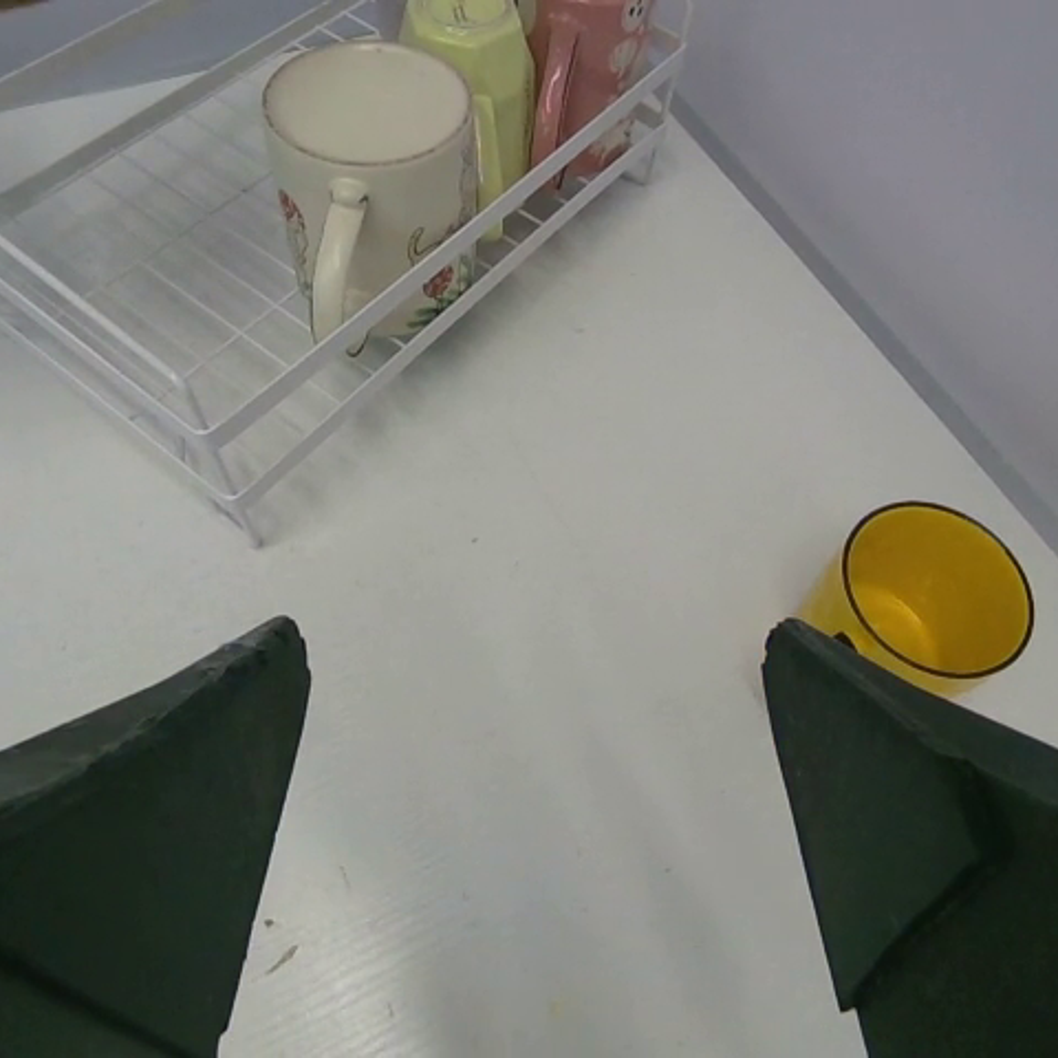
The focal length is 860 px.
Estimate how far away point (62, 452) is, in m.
0.477
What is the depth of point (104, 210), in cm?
57.3
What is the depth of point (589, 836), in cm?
40.0
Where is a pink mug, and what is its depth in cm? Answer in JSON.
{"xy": [589, 42], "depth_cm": 48.0}
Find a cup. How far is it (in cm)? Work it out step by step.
Pixel: (369, 120)
Endpoints: (351, 43), (402, 273)
Size in the image = sqrt((402 - 351)^2 + (273 - 43)^2) = 236 px
Actual size ≈ 12.0 cm
Distance from the camera = focal length * actual size / size in the image = 860 * 12.0 / 236 = 43.7 cm
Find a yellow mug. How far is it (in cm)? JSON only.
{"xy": [926, 594], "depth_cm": 44.2}
